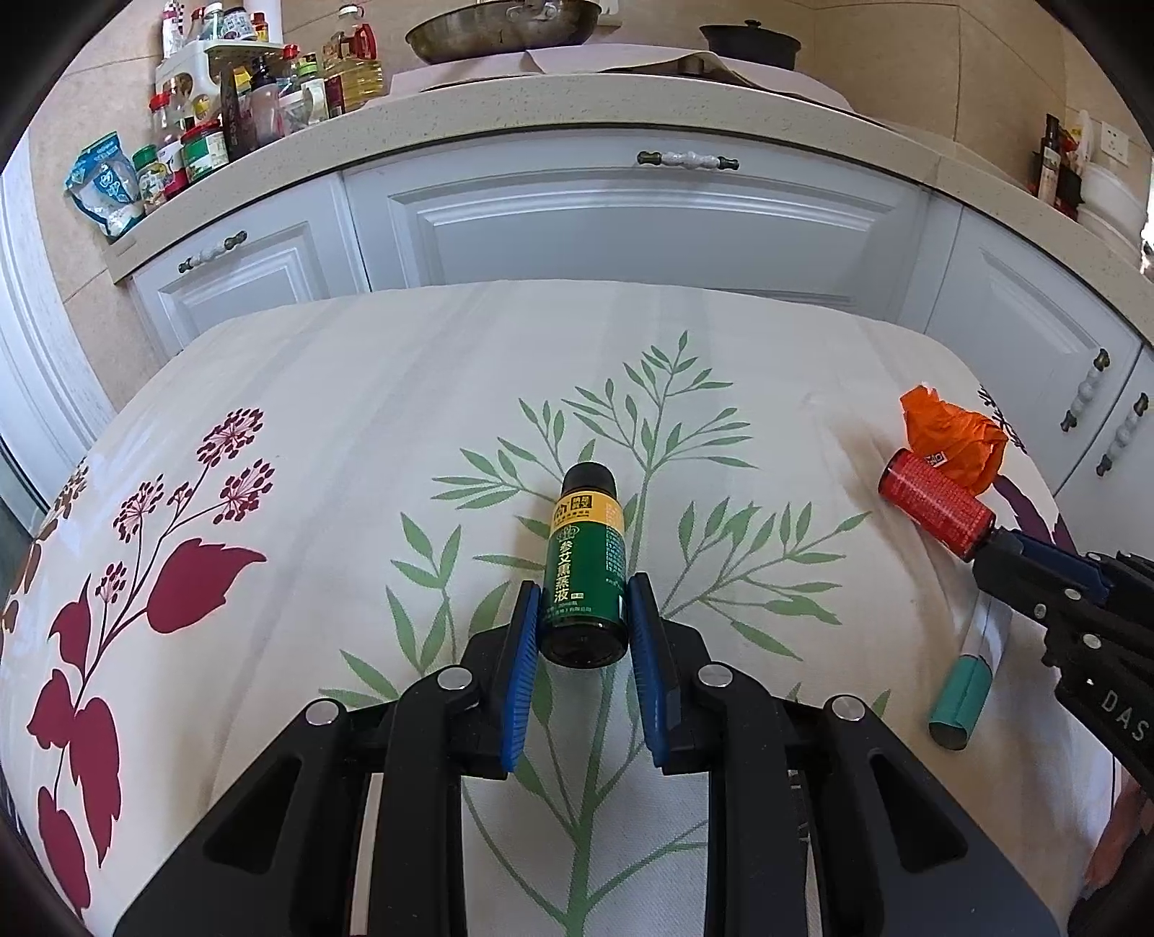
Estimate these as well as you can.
<question>Tapping the orange wrapper on its right edge sends it which way, away from the centre or toward the centre of the image?</question>
<answer>Toward the centre.</answer>
<question>Which side of the frame should the arm head for if it wants to avoid the orange wrapper: right or left?</question>
<answer>Left.</answer>
<question>Camera's view: is rightward or leftward the way to push the green bottle at pixel (583, 570) so it ends up touching the red bottle at pixel (935, 505)?</question>
<answer>Rightward.</answer>
<question>After swapping the green bottle at pixel (583, 570) with the red bottle at pixel (935, 505), is the green bottle at pixel (583, 570) on the right or left side of the red bottle at pixel (935, 505), as seen by the camera?</question>
<answer>Right.</answer>
